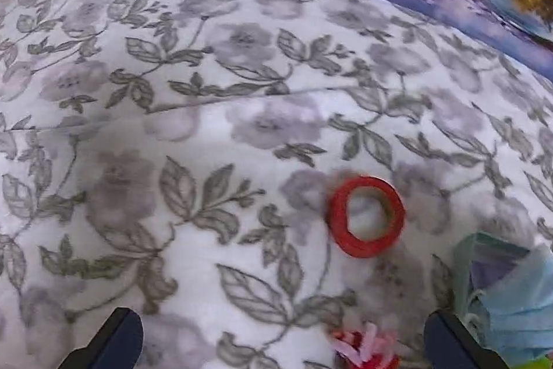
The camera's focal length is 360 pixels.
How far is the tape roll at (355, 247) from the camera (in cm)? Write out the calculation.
Actual size ≈ 5.5 cm
Edges: (343, 183), (386, 248)
Size in the image = √((386 - 343)² + (248 - 183)²) = 78 px
Distance from the camera = focal length × actual size / size in the image = 360 × 5.5 / 78 = 25.4 cm
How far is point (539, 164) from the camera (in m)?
0.301
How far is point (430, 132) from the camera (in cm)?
30.0
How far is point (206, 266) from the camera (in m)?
0.239
